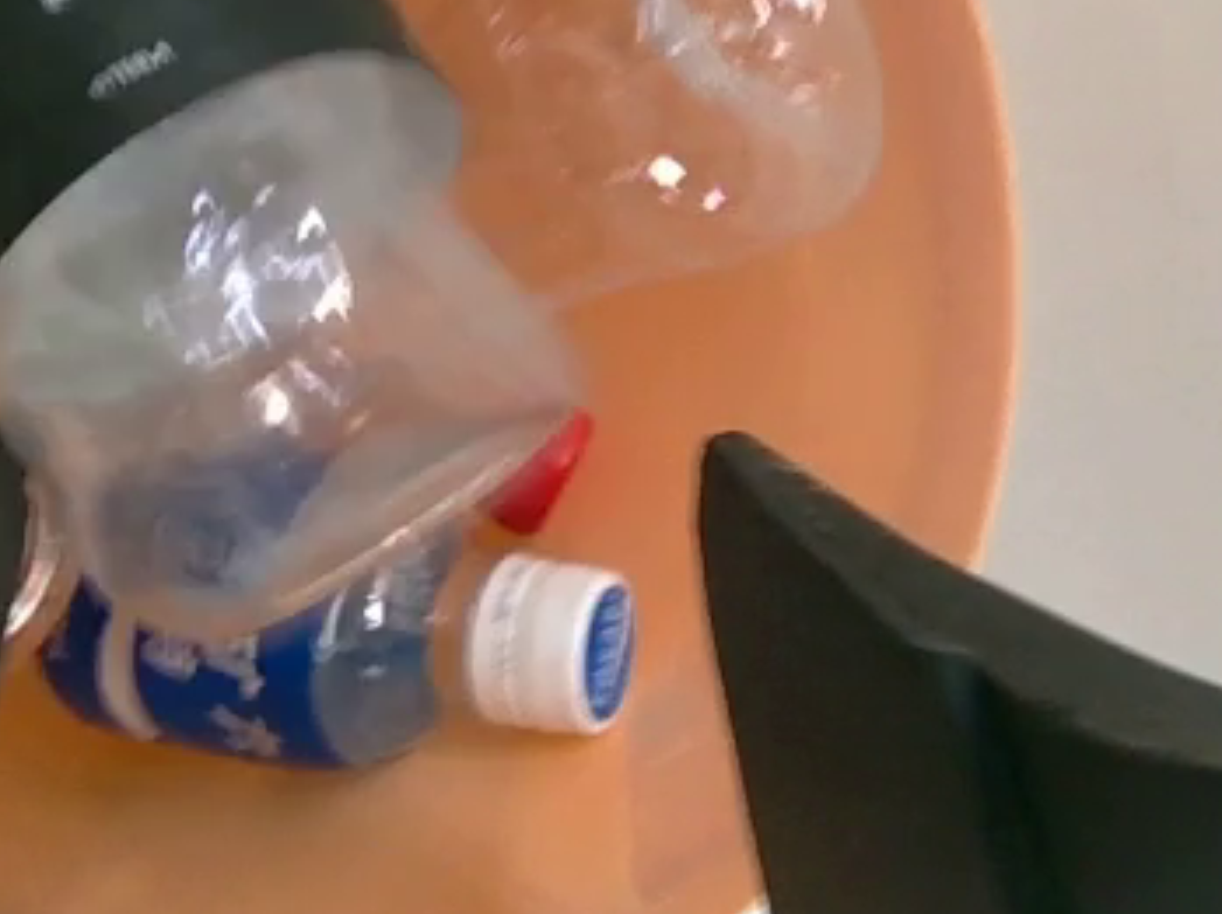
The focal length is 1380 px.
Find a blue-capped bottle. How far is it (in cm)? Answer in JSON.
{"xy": [512, 642], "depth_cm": 24.4}
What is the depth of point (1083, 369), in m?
0.423
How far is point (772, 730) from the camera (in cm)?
11.6
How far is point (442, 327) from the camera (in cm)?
13.5
